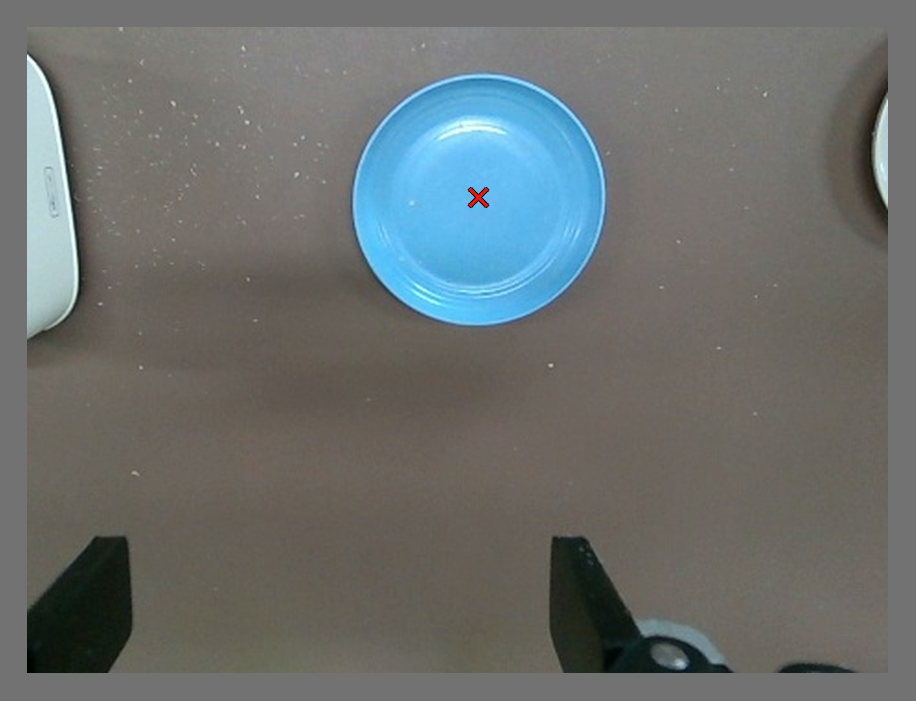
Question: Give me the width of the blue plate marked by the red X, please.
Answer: 198 millimeters

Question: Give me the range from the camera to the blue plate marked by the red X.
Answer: 577 millimeters

